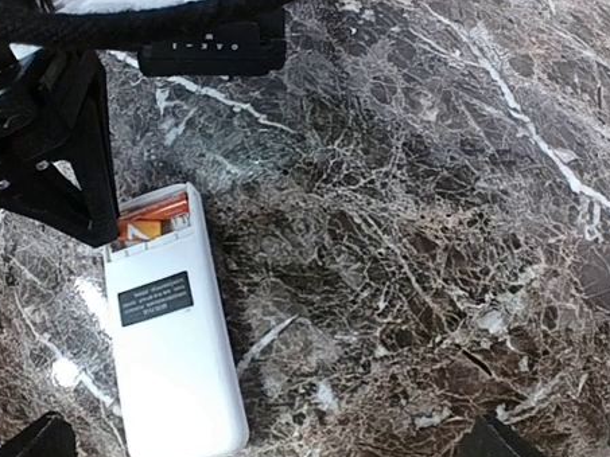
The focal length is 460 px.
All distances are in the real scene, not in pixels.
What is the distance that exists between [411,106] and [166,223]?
5.47 inches

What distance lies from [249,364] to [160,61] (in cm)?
13.4

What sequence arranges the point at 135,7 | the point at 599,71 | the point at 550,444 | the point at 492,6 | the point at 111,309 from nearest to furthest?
the point at 135,7 → the point at 550,444 → the point at 111,309 → the point at 599,71 → the point at 492,6

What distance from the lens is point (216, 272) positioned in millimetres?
219

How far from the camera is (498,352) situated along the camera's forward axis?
187mm

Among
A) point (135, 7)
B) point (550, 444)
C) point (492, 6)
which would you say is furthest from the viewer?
point (492, 6)

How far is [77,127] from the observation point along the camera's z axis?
14.6 cm

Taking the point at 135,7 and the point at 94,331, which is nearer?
the point at 135,7

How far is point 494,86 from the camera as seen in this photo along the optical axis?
0.231m

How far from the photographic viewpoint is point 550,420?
173mm

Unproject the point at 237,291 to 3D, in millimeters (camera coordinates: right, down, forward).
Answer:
(-31, 29, 214)

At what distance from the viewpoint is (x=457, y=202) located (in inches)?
8.40

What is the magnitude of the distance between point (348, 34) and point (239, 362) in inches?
7.60

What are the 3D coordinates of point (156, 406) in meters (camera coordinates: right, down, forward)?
(-0.063, 0.077, 0.182)

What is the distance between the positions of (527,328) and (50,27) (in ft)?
0.676

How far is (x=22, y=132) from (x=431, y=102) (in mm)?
194

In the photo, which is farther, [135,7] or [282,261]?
[282,261]

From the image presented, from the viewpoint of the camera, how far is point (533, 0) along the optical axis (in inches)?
9.80

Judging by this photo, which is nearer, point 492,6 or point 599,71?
point 599,71

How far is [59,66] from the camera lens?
0.440ft

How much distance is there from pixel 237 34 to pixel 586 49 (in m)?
0.218

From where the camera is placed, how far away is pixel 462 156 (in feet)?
0.724

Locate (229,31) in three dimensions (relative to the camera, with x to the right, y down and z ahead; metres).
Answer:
(-0.024, -0.066, 0.143)
